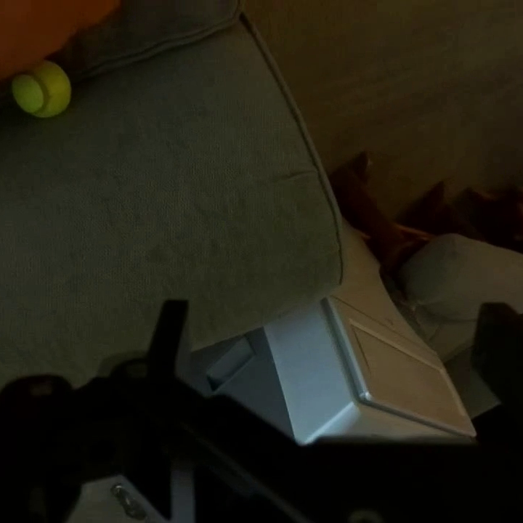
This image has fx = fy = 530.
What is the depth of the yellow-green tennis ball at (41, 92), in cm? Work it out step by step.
Real span ~ 6.0 cm
Edges: (18, 105), (68, 78)
Span in pixels = sqrt((68 - 18)**2 + (105 - 78)**2) = 57 px
Distance from the camera = focal length * real span / span in pixels = 530 * 6.0 / 57 = 55.8 cm
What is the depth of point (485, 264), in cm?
111.2
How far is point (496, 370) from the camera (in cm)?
14.9
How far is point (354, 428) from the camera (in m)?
0.671
